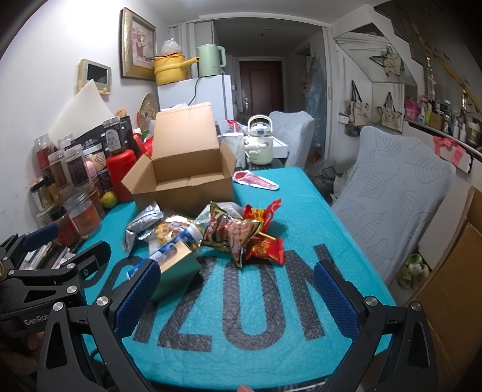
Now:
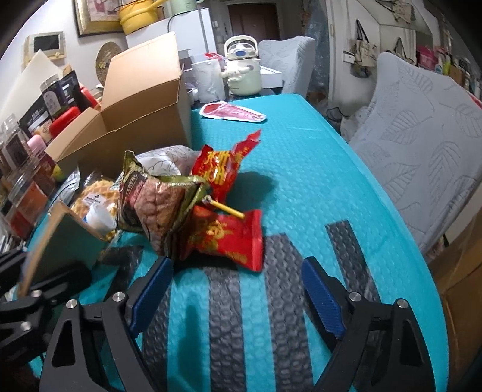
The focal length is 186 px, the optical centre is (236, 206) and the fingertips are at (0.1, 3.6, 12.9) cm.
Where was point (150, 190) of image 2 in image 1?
[237, 223]
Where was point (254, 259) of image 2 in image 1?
[280, 259]
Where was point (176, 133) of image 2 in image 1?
[228, 194]
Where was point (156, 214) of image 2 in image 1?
[239, 234]
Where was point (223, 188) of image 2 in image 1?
[264, 227]
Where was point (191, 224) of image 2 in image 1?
[252, 241]
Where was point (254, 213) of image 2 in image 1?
[279, 240]
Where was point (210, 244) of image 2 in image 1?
[262, 250]
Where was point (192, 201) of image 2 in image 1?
[256, 230]
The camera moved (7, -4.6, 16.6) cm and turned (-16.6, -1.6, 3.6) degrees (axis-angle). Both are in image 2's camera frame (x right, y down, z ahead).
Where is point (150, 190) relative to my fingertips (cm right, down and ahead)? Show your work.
Match in image 1: (237, 223)
Lens distortion: small
With the camera's turn undone = (237, 223) rotated by (16.6, 1.6, -3.6) degrees = (242, 168)
Parallax in x = 242 − 150 = 92 px
Pixels from centre = 242 − 236 = 6 px
Depth = (focal length × move right − pixels from centre × move ahead) / parallax = (186 × 7 − 6 × 16.6) / 92 = (1302 − 99.6) / 92 = 1202.4 / 92 = 13.1 cm
Right of the camera ≈ -6.5 cm
Down from the camera ≈ -1.2 cm
From the fingertips = (right, down, depth) − fingertips = (-6.5, -1.2, 13.1) − (0.1, 3.6, 12.9) = (-6.6, -4.8, 0.2) cm
Between the fingers? no
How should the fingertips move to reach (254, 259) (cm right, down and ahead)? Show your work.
Match in image 1: (280, 259)
Lens distortion: small
With the camera's turn undone = (280, 259) rotated by (16.6, 1.6, -3.6) degrees = (285, 201)
Parallax in y = 201 − 259 = -58 px
Pixels from centre = 201 − 206 = -5 px
Depth = (focal length × move down − pixels from centre × move ahead) / parallax = (186 × (-4.6) − (-5) × 16.6) / (-58) = (-855.6 − (-83)) / (-58) = -772.6 / (-58) = 13.3 cm
Right of the camera = (x − centre x) × depth / focal length = (254 − 236) × 13.3 / 186 = 1.3 cm
Down from the camera = (y − centre y) × depth / focal length = (259 − 206) × 13.3 / 186 = 3.8 cm
From the fingertips = (right, down, depth) − fingertips = (1.3, 3.8, 13.3) − (0.1, 3.6, 12.9) = (1.2, 0.2, 0.4) cm
Between the fingers? yes
